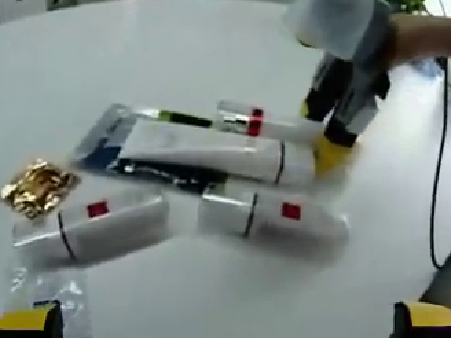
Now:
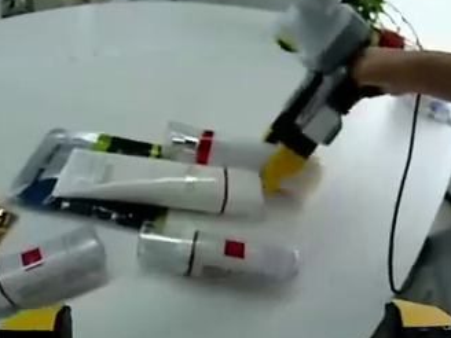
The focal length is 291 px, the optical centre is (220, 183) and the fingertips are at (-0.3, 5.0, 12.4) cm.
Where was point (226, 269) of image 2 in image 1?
[282, 230]
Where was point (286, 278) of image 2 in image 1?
[338, 241]
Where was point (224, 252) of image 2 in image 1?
[282, 213]
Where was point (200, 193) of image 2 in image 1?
[258, 160]
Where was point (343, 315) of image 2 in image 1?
[388, 281]
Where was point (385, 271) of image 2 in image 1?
[428, 244]
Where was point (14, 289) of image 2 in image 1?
[77, 239]
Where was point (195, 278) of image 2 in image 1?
[253, 238]
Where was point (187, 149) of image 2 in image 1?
[238, 126]
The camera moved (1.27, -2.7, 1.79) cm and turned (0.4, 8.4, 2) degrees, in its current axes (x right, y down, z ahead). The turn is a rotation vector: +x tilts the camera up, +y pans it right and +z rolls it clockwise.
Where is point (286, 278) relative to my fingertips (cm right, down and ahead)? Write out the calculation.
Same point in image 1: (338, 241)
Lens distortion: noticeable, but triangulation still works here
Without the rotation = (338, 241) rotated by (-0.4, -8.4, -2) degrees = (293, 237)
Parallax in y = 237 - 278 = -41 px
Pixels from centre = 237 - 183 = 54 px
Depth = (focal length × move down - pixels from centre × move ahead) / parallax = (291 × (-2.7) - 54 × 1.79) / (-41) = (-785.7 - 96.66) / (-41) = -882.36 / (-41) = 21.5 cm
Right of the camera ≈ 5.2 cm
Down from the camera ≈ 7.4 cm
Offset = (right, down, depth) - fingertips = (5.2, 7.4, 21.5) - (-0.3, 5.0, 12.4) = (5.5, 2.4, 9.1) cm
Would closing now pinch that exact spot? no
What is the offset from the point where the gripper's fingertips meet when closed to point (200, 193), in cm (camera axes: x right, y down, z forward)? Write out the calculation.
Same point in image 1: (258, 160)
Lens distortion: small
Without the rotation = (258, 160) rotated by (-0.4, -8.4, -2) degrees = (214, 162)
Parallax in y = 162 - 193 = -31 px
Pixels from centre = 162 - 183 = -21 px
Depth = (focal length × move down - pixels from centre × move ahead) / parallax = (291 × (-2.7) - (-21) × 1.79) / (-31) = (-785.7 - (-37.59)) / (-31) = -748.11 / (-31) = 24.1 cm
Right of the camera = (x - centre x) × depth / focal length = (200 - 220) × 24.1 / 291 = -1.7 cm
Down from the camera = (y - centre y) × depth / focal length = (193 - 183) × 24.1 / 291 = 0.8 cm
Offset = (right, down, depth) - fingertips = (-1.7, 0.8, 24.1) - (-0.3, 5.0, 12.4) = (-1.4, -4.2, 11.7) cm
Would closing now pinch that exact spot? no
